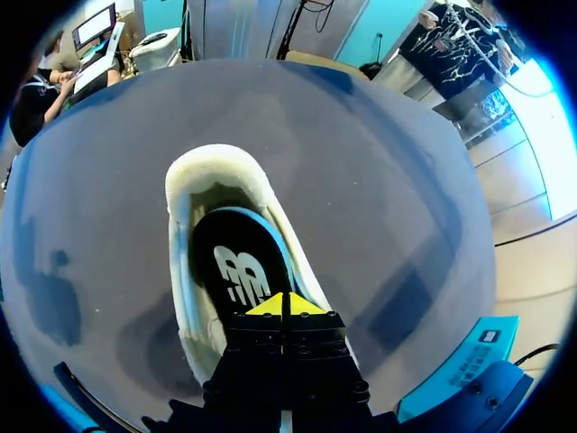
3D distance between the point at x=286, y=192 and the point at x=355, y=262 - 0.110 m
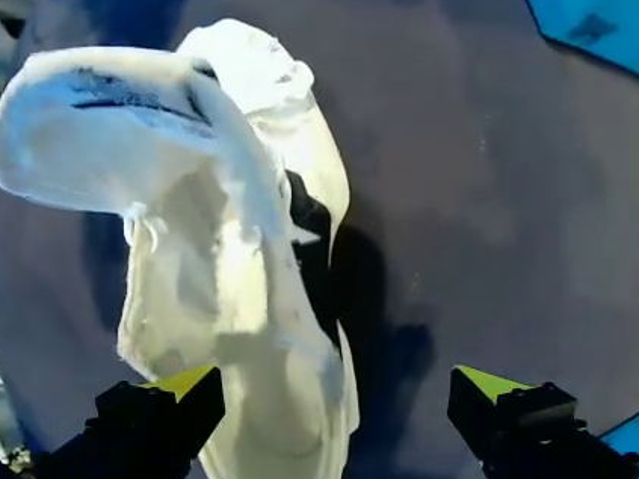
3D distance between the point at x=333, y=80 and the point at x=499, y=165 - 0.134 m
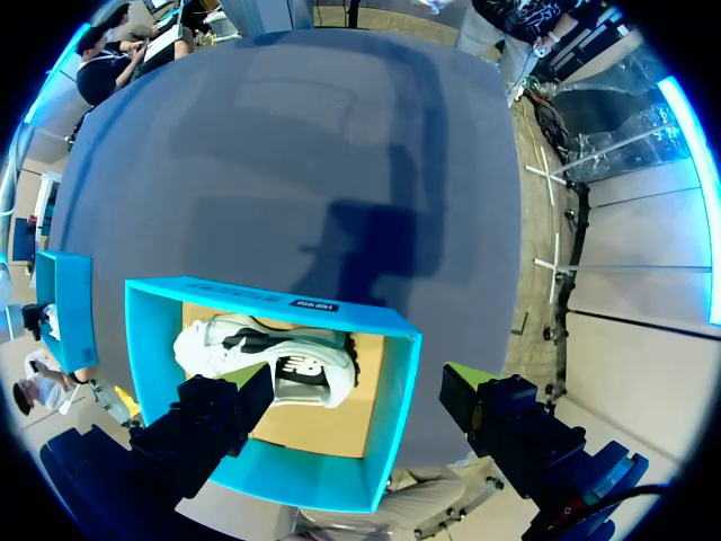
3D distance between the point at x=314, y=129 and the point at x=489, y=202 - 0.331 m
